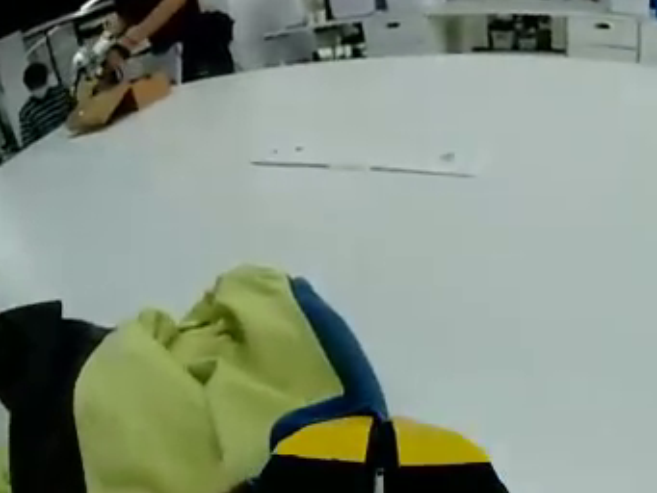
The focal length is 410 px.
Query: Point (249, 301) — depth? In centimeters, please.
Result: 24.1 centimeters
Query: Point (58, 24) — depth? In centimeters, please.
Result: 417.9 centimeters
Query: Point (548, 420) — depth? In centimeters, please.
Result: 17.6 centimeters
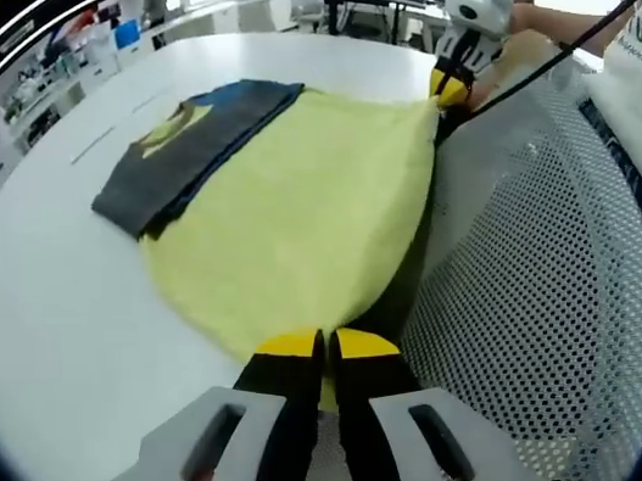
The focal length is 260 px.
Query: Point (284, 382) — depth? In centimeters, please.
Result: 7.5 centimeters
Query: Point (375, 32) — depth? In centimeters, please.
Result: 181.3 centimeters
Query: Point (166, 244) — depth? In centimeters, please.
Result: 21.9 centimeters
